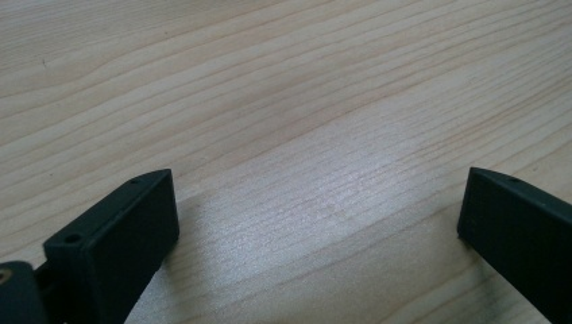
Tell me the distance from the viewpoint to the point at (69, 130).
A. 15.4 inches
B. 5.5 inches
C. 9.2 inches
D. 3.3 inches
B.
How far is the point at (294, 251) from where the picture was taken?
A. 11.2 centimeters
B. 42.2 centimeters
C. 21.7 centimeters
A.
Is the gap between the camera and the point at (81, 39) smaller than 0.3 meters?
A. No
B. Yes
B.
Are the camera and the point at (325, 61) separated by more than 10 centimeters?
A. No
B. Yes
B.
